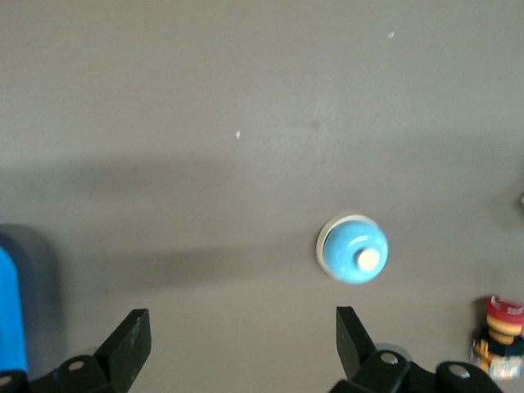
Input: For a 10 centimeters opening, is the light-blue bell at column 352, row 243 narrow enough?
Output: Yes
Input: Distance of the light-blue bell at column 352, row 243 from the lens?
Output: 27.4 centimeters
